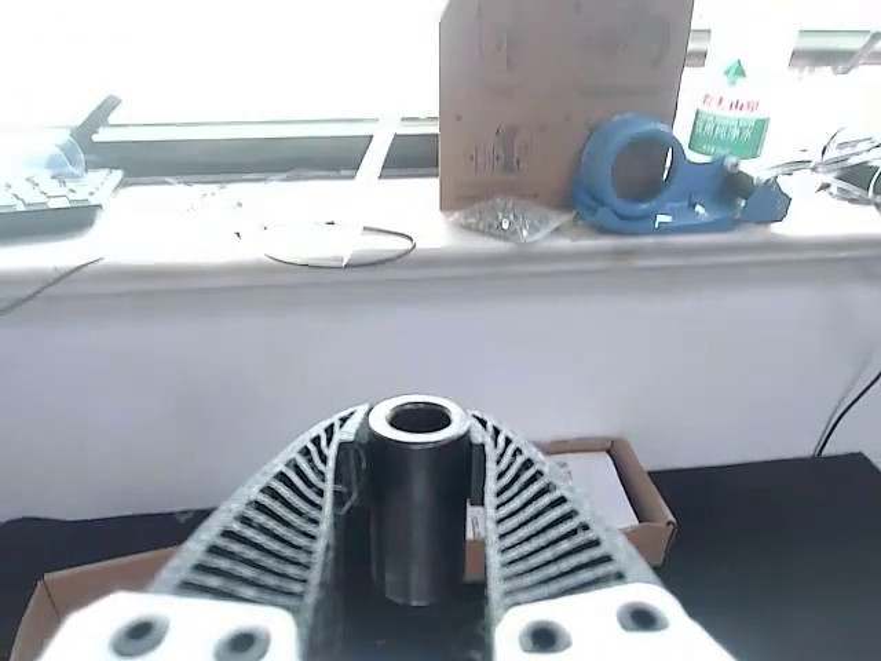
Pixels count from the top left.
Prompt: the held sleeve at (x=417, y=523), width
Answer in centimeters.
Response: 2.1 cm

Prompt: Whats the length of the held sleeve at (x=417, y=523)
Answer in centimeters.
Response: 4.4 cm

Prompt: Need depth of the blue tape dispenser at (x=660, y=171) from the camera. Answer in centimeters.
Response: 47.7 cm

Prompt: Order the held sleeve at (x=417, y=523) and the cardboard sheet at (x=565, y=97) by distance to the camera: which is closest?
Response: The held sleeve

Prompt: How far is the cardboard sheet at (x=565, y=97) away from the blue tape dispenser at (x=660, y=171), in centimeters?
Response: 9.2 cm

